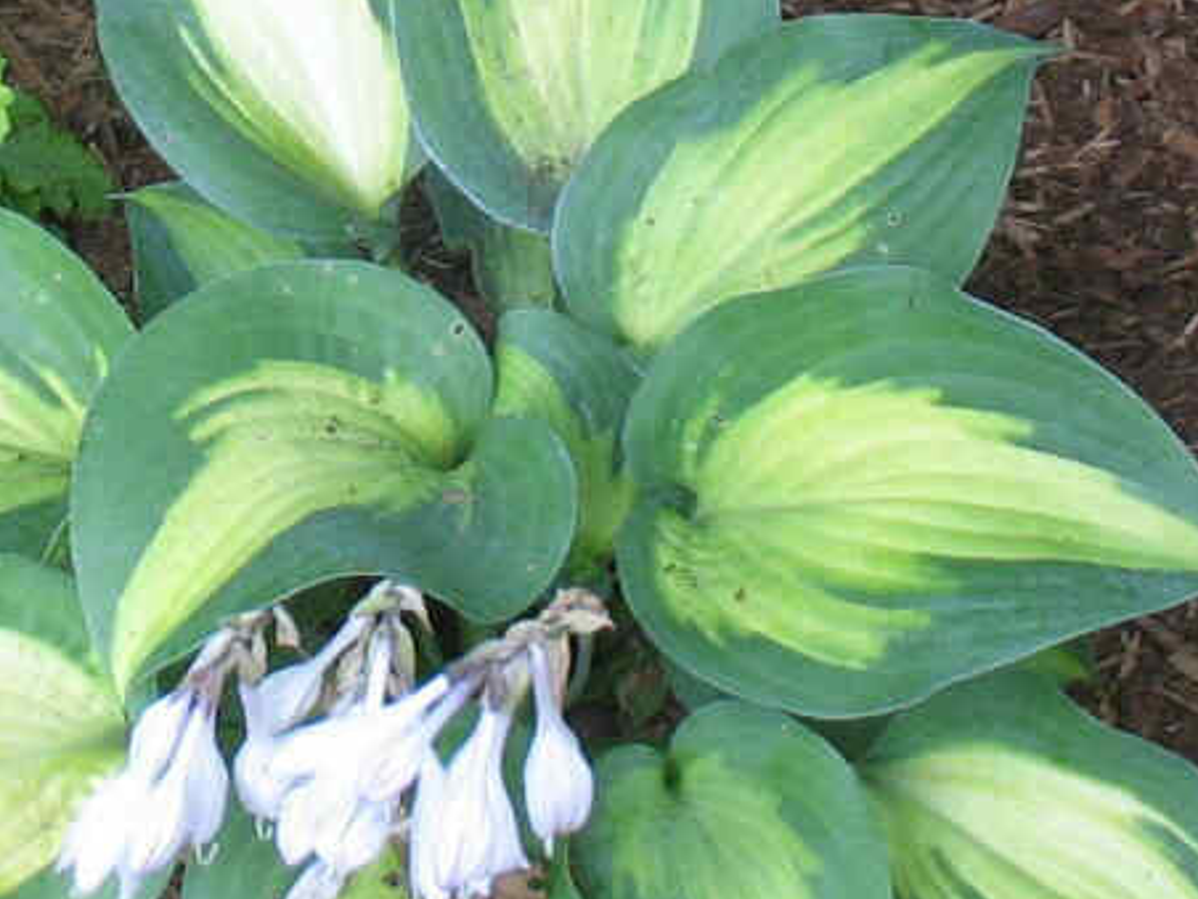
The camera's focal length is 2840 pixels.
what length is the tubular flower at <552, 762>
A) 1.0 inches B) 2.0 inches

B

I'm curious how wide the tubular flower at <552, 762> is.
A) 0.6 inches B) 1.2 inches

A

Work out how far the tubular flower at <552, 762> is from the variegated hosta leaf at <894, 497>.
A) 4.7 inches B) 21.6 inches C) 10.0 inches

A

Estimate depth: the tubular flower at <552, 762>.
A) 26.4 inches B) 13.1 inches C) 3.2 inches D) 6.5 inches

A

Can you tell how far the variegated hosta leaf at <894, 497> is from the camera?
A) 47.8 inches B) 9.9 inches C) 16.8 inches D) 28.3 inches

D

